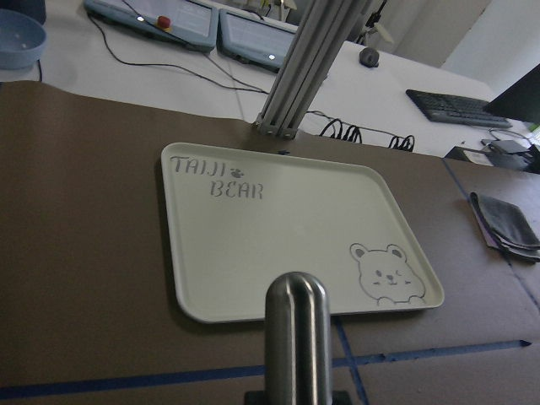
Checking: how far is the surface at (34,67) from the surface at (318,344)? In millimeters, please. No need to be exact.
781mm

Quick one: depth of the surface at (425,125)? In millimeters, please. No need to be exact.
1190mm

Find the depth of the surface at (318,344). In millimeters, please. No need to be exact.
120mm

What's the distance to the surface at (95,334) from the camera position? In millimeters, please. No need to be exact.
349mm

does the surface at (156,36) exceed 620mm in distance from the camera
yes

